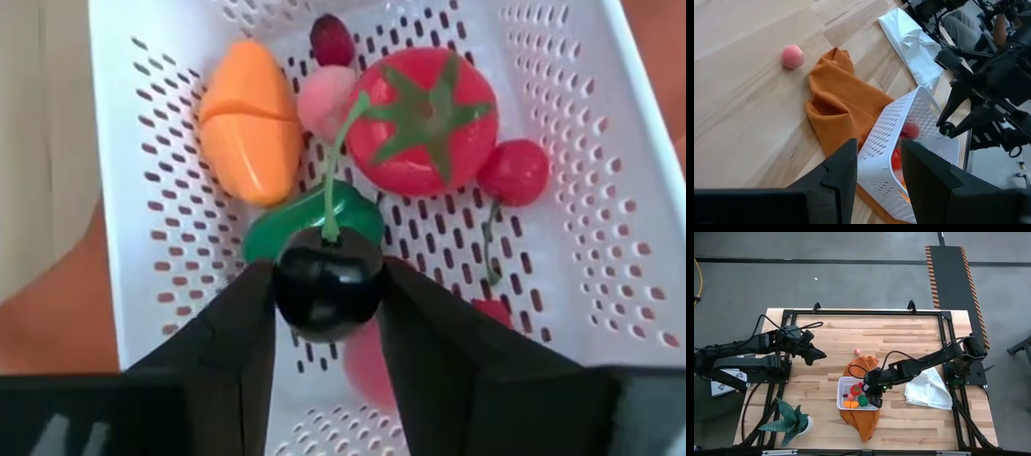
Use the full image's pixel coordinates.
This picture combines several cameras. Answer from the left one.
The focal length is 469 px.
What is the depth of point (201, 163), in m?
0.205
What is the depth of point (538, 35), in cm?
15.2
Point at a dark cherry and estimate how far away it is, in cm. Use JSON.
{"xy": [329, 284], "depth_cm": 9.1}
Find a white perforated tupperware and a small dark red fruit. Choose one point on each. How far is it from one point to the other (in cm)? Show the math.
White perforated tupperware: pixel (179, 212), depth ~ 18.6 cm
Small dark red fruit: pixel (332, 39), depth ~ 20.1 cm
Gap in the image plane ~ 9.7 cm
Depth gap = 20.1 - 18.6 = 1.5 cm
Total distance = sqrt(gap in the image plane**2 + depth gap**2) = sqrt(9.7**2 + 1.5**2) = 9.8 cm
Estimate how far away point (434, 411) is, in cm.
7.1
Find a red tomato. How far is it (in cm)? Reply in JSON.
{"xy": [422, 123], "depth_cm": 15.6}
